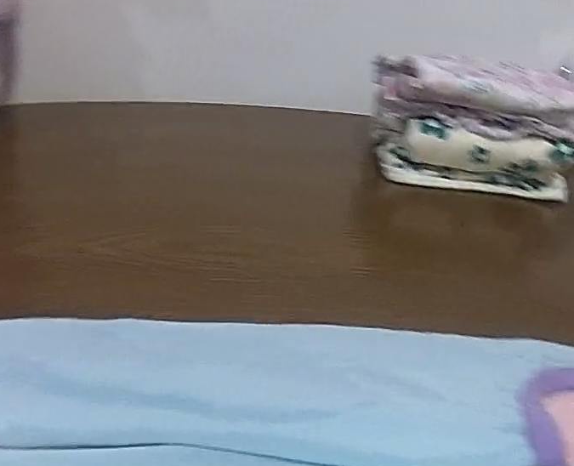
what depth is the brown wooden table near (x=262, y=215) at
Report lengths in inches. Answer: 15.9
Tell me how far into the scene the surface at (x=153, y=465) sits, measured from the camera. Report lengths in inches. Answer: 7.7
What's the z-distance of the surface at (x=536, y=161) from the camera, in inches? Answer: 19.1
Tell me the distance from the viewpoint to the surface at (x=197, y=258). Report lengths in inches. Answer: 13.5
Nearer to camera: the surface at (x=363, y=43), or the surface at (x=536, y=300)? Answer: surface at (x=536, y=300)
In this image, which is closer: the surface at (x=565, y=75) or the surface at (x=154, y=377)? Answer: surface at (x=154, y=377)
